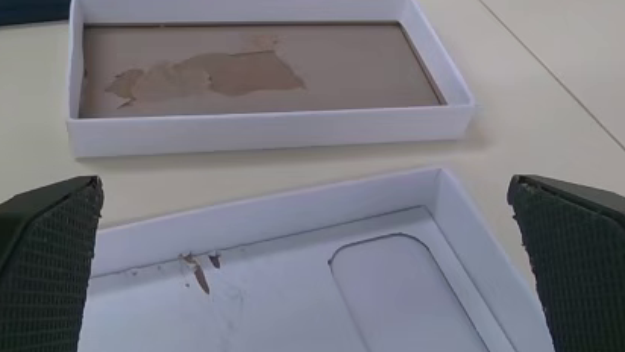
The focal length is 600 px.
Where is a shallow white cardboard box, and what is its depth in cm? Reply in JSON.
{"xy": [146, 134], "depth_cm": 24.6}
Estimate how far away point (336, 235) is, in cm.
22.9
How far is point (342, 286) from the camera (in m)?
0.215
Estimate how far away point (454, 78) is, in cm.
28.1
